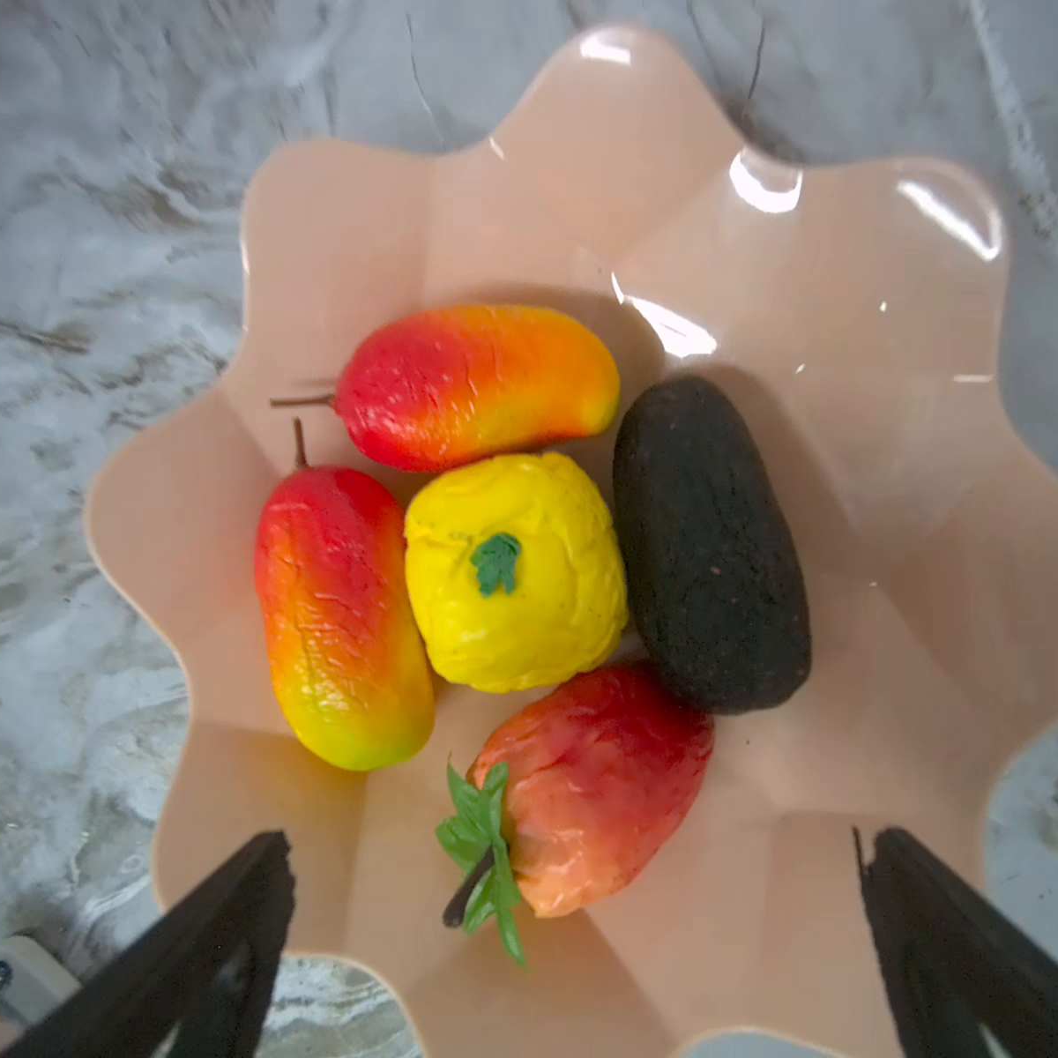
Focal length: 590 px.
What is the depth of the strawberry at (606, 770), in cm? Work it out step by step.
Actual size: about 7.3 cm
Endpoints: (461, 888), (687, 706)
Size in pixels = sqrt((687 - 461)^2 + (888 - 706)^2) = 290 px
Depth = focal length * actual size / size in pixels = 590 * 7.3 / 290 = 14.9 cm
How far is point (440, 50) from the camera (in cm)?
23.5
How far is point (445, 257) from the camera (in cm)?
18.8
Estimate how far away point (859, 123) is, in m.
0.216
